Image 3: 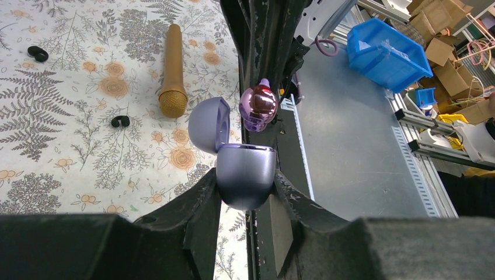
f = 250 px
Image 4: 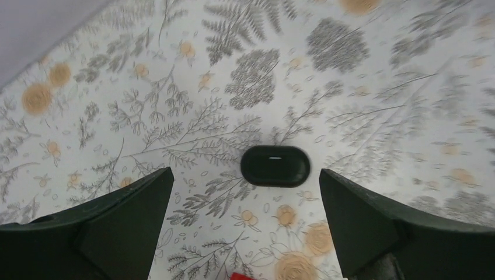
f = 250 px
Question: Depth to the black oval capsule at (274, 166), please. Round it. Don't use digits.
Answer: Twenty-three centimetres

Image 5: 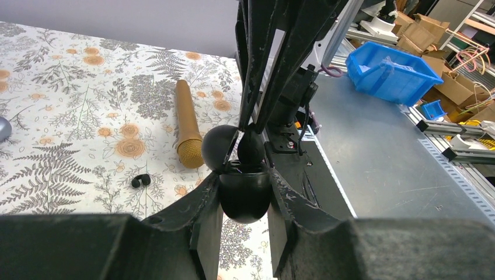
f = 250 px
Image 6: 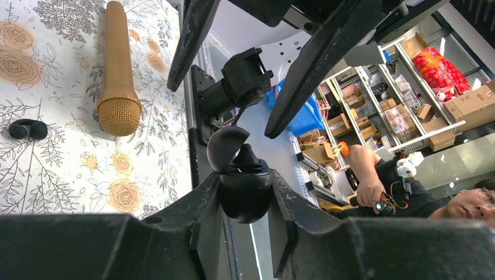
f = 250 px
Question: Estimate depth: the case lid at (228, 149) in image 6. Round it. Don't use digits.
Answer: Eleven centimetres

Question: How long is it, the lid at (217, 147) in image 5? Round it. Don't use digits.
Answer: Two centimetres

